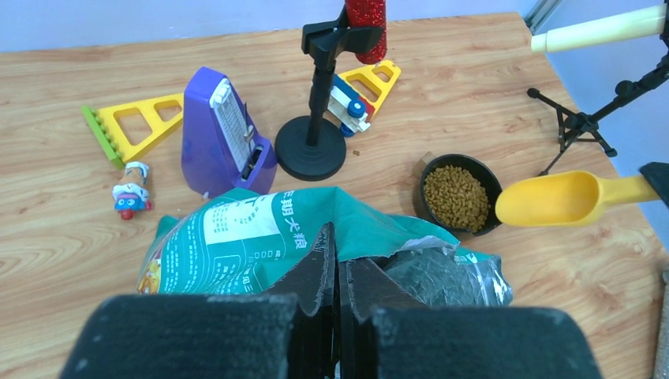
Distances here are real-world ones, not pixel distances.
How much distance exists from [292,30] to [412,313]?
672 mm

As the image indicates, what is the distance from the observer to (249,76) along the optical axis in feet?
1.861

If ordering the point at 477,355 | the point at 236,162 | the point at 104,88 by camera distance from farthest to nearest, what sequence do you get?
the point at 104,88 → the point at 236,162 → the point at 477,355

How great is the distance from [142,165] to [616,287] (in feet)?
2.383

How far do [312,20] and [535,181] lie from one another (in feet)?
1.542

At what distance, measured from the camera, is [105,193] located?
0.456 meters

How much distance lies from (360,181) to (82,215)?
38.1 cm

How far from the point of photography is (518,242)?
530 millimetres

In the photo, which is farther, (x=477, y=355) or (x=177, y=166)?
(x=177, y=166)

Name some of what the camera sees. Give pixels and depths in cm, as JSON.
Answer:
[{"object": "purple metronome", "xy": [225, 130], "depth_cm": 35.3}, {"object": "black bowl", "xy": [489, 177], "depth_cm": 50.7}, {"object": "scoop", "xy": [552, 197], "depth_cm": 37.9}]

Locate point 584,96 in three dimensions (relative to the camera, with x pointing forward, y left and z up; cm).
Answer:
(69.7, -50.3, 19.8)

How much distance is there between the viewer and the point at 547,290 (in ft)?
1.661

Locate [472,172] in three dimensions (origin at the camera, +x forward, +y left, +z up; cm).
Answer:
(52.2, -20.2, 3.1)

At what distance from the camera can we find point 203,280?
7.12 inches

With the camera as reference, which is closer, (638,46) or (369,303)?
(369,303)

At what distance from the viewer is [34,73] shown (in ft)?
1.660

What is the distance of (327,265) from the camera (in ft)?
0.321

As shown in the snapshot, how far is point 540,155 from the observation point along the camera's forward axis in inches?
23.79
